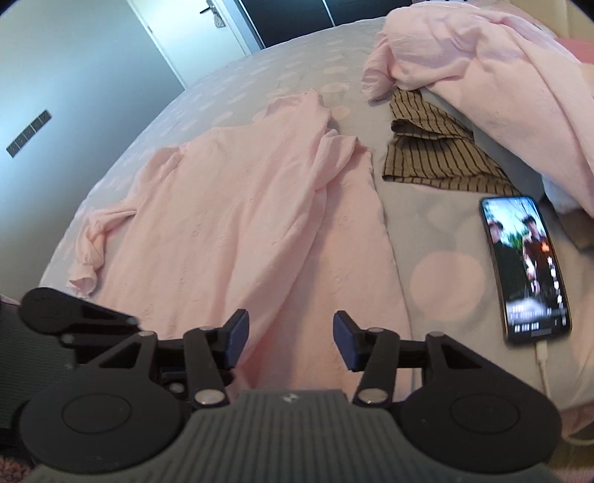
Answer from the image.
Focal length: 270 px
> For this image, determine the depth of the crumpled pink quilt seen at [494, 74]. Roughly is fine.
19 cm or so.
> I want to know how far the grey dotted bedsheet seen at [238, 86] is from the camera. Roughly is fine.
I'd say 72 cm.
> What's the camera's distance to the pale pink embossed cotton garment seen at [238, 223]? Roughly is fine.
Maybe 35 cm.
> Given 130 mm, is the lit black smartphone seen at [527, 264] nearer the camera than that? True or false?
false
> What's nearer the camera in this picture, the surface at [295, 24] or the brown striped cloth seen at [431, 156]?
The brown striped cloth seen at [431, 156] sits closer.
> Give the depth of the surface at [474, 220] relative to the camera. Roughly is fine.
I'd estimate 23 cm.
